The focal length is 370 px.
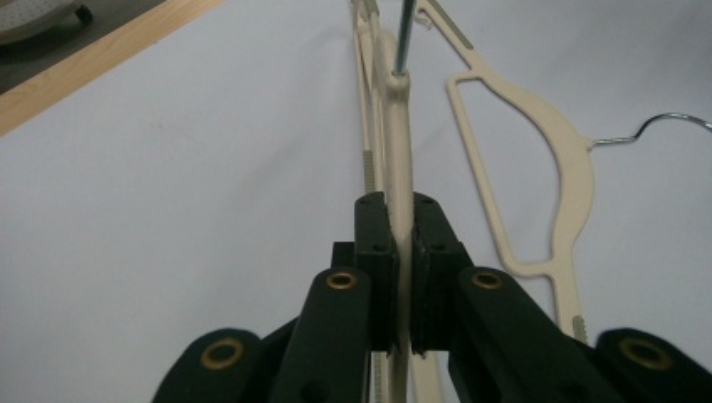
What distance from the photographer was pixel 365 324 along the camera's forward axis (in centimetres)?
6.0

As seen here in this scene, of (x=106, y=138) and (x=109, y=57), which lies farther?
(x=109, y=57)

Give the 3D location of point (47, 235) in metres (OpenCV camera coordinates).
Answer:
(-0.202, 0.022, 0.236)

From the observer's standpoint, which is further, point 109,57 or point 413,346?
point 109,57

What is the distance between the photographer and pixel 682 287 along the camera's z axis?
17.8 centimetres

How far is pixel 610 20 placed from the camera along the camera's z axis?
0.905ft

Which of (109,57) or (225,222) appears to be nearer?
(225,222)

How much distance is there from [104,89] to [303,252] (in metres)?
0.238

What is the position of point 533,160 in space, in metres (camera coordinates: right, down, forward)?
(0.109, -0.025, 0.224)

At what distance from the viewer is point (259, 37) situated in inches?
12.39

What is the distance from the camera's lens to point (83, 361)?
7.57 inches

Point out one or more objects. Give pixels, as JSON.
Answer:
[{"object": "cream plastic clothes hanger", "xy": [397, 151]}]

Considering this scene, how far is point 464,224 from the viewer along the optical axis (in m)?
0.208

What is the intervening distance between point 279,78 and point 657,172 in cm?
26.1

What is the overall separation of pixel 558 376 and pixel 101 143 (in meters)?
0.321

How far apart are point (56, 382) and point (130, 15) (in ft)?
5.556

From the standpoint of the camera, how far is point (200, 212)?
0.232 meters

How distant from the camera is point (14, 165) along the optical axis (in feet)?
0.892
